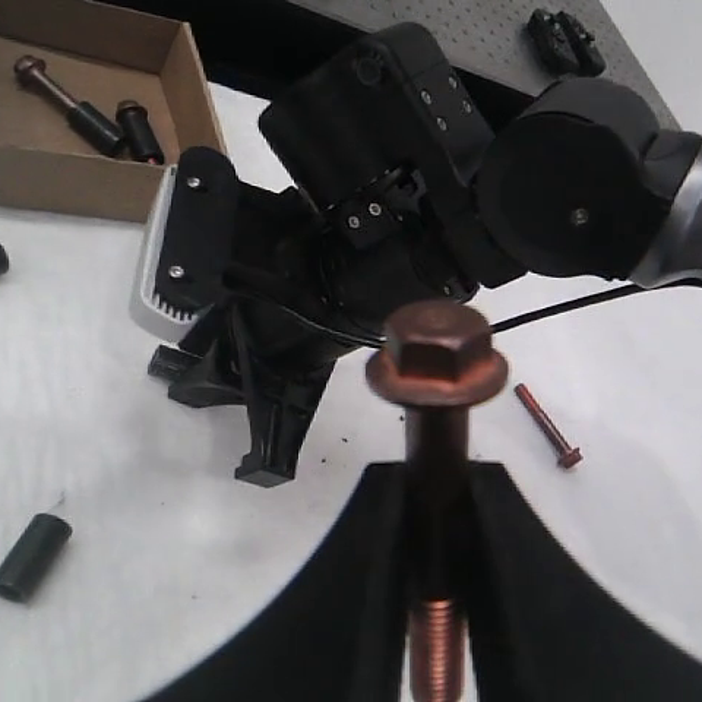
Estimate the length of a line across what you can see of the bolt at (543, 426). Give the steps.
Real size ≈ 6.9 cm
Endpoints: (515, 392), (575, 464)
Size in the image = √((575 - 515)² + (464 - 392)²) = 94 px
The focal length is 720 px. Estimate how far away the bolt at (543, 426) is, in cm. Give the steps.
Depth = focal length × real size / size in the image = 720 × 6.9 / 94 = 52.9 cm
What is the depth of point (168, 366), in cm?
38.2
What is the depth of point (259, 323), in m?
0.281
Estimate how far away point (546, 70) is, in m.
0.818
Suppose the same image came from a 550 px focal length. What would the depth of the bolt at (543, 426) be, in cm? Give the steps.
Depth = focal length × real size / size in the image = 550 × 6.9 / 94 = 40.4 cm
